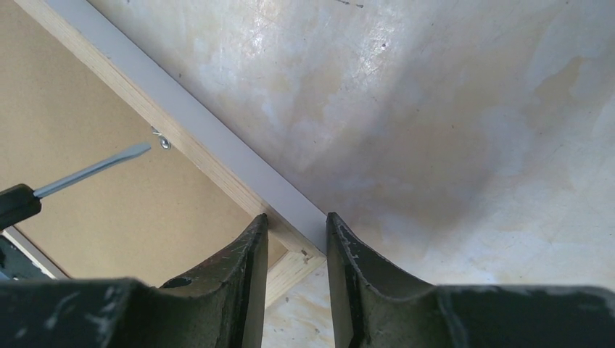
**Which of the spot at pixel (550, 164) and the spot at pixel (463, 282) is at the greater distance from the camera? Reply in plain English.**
The spot at pixel (463, 282) is further away.

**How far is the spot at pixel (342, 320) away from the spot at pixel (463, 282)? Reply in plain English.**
Looks like 8.7 centimeters.

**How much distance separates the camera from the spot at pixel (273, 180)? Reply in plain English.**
Somewhere near 15.3 centimeters.

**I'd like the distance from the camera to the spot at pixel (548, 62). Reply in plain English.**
The spot at pixel (548, 62) sits about 9.3 centimeters away.

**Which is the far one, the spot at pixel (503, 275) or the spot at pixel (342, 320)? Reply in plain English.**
The spot at pixel (503, 275), by depth.

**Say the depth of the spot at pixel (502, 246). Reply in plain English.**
Looks like 12.5 centimeters.

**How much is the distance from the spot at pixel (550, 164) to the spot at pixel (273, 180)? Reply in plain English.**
Straight line: 11.0 centimeters.

